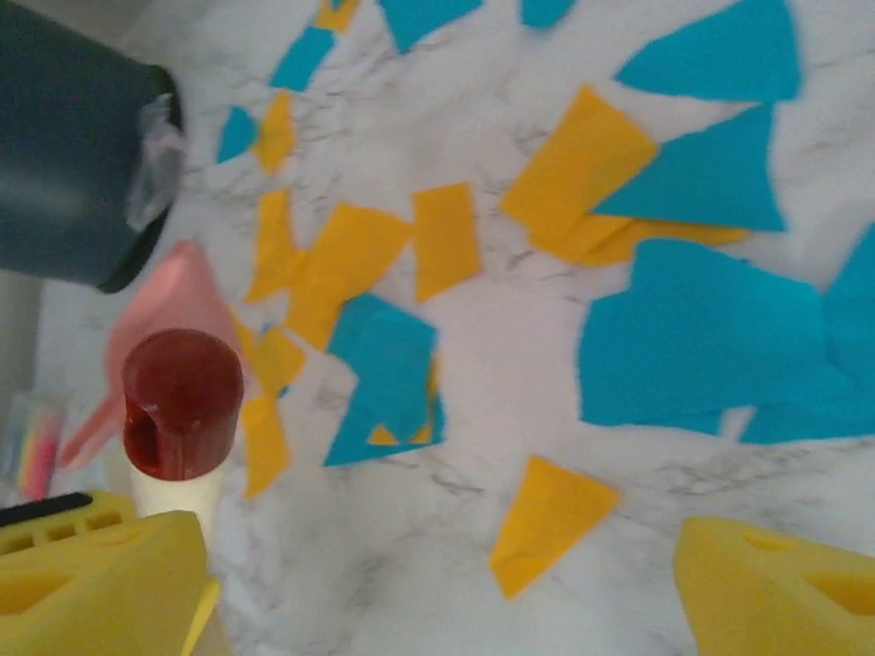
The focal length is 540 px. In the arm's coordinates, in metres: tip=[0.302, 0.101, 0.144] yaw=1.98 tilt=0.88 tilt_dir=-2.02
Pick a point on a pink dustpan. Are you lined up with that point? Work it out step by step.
Pink dustpan: pixel (181, 297)
Going straight down, the gripper lands at: (668, 488)
Offset right in the picture ~ -0.373 m
Offset up in the picture ~ 0.132 m
Picture right, in the arm's axes = (cos(yaw), sin(yaw)) = (cos(1.98), sin(1.98)) = (-0.398, 0.917)
Picture up, in the arm's axes = (-sin(yaw), cos(yaw)) = (-0.917, -0.398)
Move = offset right * picture right + offset up * picture up = -0.373 * (-0.398, 0.917) + 0.132 * (-0.917, -0.398) = (0.027, -0.395) m
Goal = tip + move = (0.302, 0.101) + (0.027, -0.395) = (0.329, -0.294) m
Length of the move = sqrt(0.027**2 + (-0.395)**2) = 0.396 m
Lined up (within 0.02 m)? 0.396 >= 0.02, so no
